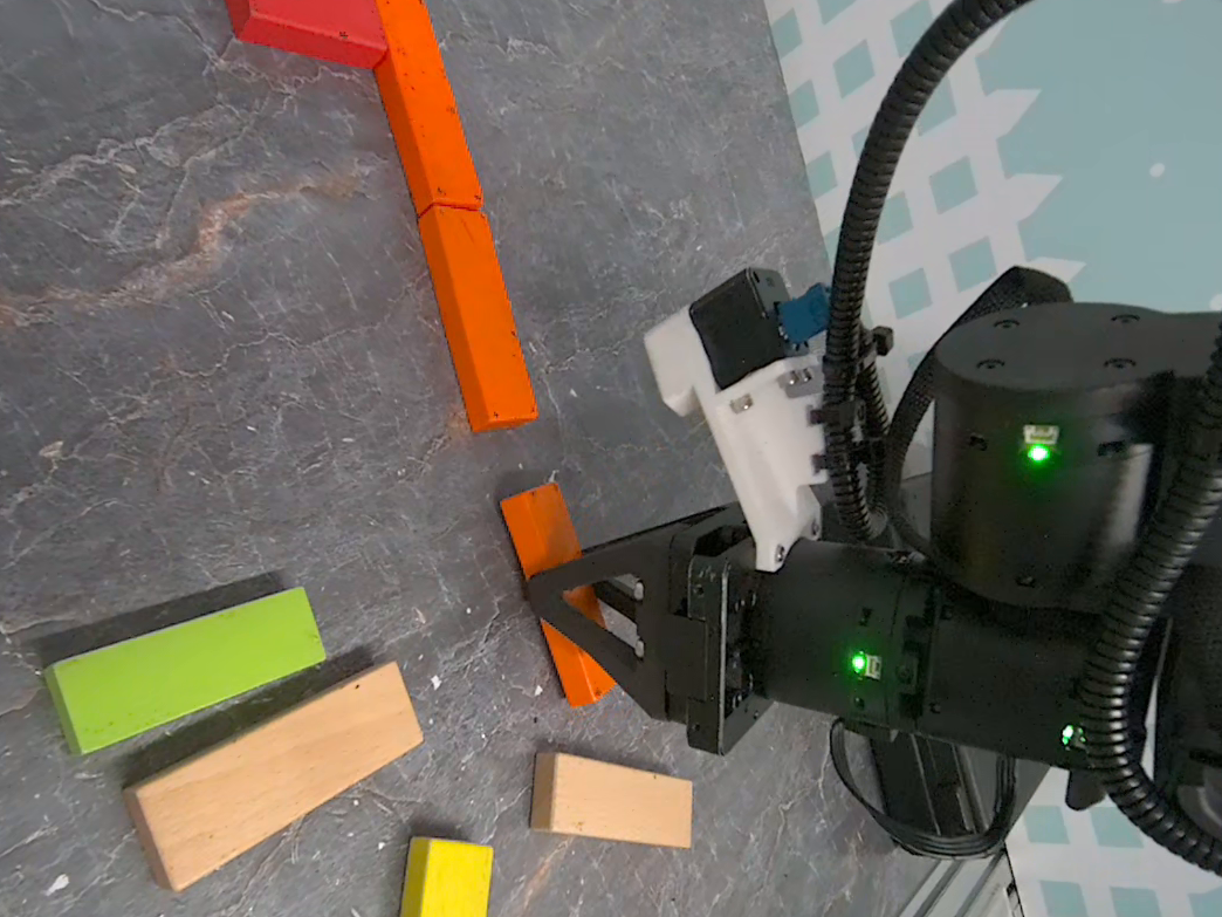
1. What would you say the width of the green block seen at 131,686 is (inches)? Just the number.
0.9
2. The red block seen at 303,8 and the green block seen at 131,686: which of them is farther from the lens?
red block
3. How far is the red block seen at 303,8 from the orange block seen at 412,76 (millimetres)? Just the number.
49
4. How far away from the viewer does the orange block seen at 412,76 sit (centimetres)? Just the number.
33.3
